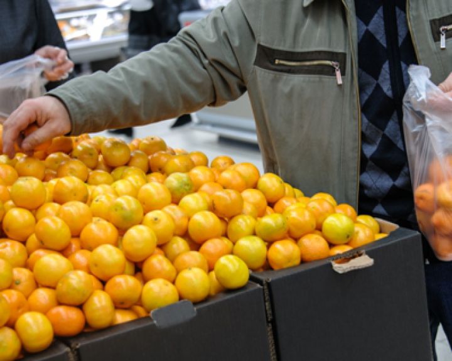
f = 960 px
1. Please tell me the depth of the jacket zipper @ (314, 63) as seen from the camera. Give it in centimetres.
Approximately 185.3 centimetres.
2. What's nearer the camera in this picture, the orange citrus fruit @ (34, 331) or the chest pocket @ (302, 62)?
The orange citrus fruit, it seems.
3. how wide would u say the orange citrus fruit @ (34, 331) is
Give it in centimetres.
I'd put it at 6.0 centimetres.
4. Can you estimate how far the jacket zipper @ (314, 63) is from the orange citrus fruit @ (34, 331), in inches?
Looks like 30.5 inches.
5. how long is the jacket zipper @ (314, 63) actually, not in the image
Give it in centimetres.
close to 12.7 centimetres
